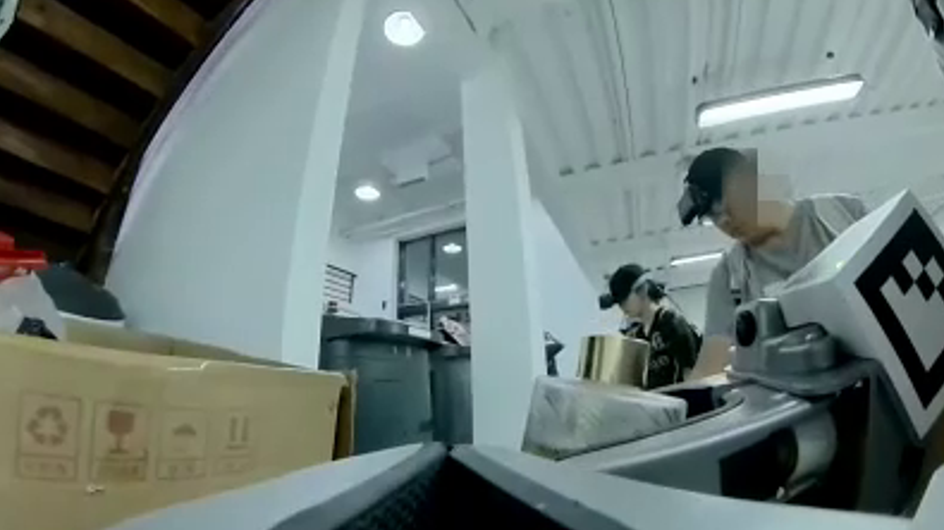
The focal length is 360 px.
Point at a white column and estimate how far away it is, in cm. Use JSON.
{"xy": [500, 256], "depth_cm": 140.3}
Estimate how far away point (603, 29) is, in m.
1.656
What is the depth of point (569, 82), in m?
2.051
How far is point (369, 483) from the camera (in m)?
0.081
